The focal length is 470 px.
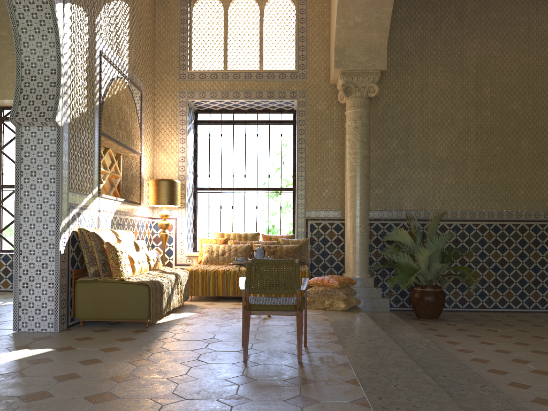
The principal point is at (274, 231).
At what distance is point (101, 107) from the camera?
8.69 m

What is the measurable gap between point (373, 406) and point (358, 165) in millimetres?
7692

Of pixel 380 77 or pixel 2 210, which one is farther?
pixel 2 210

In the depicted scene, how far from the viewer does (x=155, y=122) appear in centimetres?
1217

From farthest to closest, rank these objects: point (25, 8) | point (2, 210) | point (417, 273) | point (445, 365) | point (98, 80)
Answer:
point (2, 210)
point (417, 273)
point (98, 80)
point (25, 8)
point (445, 365)

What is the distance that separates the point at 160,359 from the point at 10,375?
1564 mm

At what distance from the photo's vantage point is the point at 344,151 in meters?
12.0

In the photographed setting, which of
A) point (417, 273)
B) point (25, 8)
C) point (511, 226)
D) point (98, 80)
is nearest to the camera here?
point (25, 8)

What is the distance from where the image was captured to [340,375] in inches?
197

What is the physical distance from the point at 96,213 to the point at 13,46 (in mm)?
6849

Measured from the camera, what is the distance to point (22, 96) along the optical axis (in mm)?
7120

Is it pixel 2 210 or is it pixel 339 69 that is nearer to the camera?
pixel 339 69

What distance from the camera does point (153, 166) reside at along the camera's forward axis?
12.1 meters

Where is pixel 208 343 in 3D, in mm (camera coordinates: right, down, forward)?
(-894, 1525, 6461)

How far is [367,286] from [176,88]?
22.6 ft

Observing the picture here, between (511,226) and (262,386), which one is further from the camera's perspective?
(511,226)

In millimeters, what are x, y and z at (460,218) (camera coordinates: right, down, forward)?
(4688, -349, 11911)

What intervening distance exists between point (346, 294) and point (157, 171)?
5.90 m

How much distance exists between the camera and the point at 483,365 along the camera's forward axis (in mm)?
6865

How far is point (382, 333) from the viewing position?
7.28 m

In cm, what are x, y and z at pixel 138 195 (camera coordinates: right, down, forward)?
(-314, -86, 1101)

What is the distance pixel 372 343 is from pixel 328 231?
18.6 feet

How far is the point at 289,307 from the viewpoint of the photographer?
5760 millimetres
